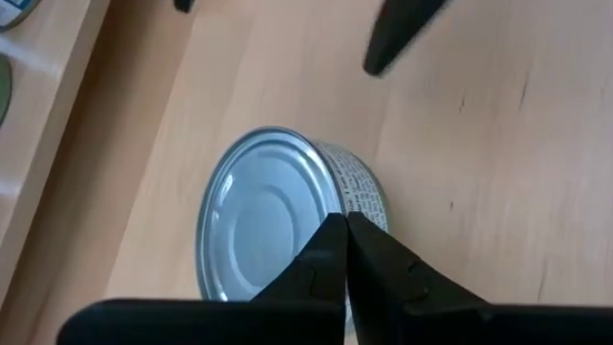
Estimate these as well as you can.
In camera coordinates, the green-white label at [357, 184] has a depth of thirteen centimetres.
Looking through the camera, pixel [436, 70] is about eighteen centimetres away.
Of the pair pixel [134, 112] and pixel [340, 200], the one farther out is pixel [134, 112].
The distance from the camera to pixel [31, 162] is twenty centimetres.
